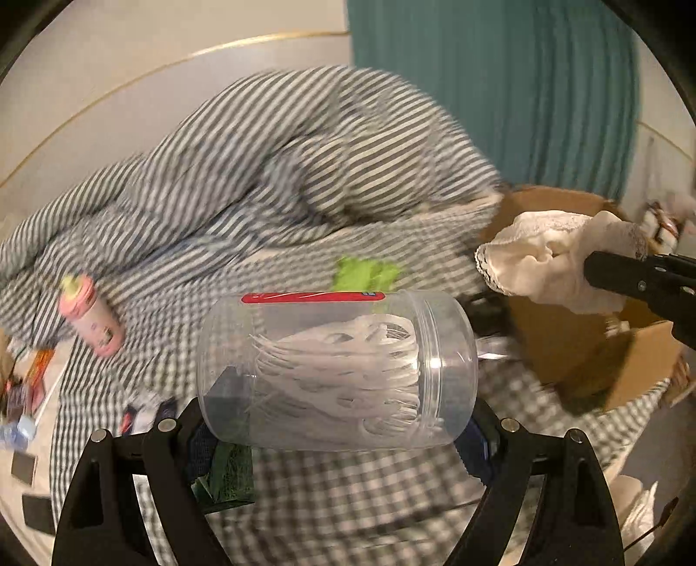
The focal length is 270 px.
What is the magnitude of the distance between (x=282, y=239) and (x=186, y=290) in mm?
206

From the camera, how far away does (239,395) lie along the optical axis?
72 mm

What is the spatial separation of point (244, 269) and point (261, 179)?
0.542 ft

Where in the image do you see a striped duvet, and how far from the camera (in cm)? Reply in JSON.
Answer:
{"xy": [270, 174], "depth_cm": 42.3}

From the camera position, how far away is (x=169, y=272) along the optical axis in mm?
428

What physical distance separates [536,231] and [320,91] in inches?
17.77

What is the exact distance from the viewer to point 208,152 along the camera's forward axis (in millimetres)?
344

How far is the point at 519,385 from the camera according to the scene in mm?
259

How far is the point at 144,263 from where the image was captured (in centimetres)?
41.2

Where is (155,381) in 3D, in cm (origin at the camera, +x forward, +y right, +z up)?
(30.0, -25.6, -11.7)

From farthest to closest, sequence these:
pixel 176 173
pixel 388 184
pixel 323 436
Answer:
pixel 388 184 > pixel 176 173 > pixel 323 436

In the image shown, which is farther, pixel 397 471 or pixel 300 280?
pixel 300 280

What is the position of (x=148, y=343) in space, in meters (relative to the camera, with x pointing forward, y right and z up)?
(0.362, -0.316, -0.077)

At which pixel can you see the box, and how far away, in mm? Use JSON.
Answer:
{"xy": [566, 348], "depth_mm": 185}

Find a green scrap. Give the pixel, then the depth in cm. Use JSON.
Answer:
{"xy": [366, 274], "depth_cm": 38.0}

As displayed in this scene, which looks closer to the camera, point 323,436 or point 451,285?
point 323,436

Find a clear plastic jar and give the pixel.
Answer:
(335, 370)

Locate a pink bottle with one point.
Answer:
(92, 318)

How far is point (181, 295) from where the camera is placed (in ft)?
1.420

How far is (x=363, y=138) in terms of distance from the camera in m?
0.400

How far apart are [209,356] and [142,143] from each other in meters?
1.378

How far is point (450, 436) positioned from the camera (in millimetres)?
77
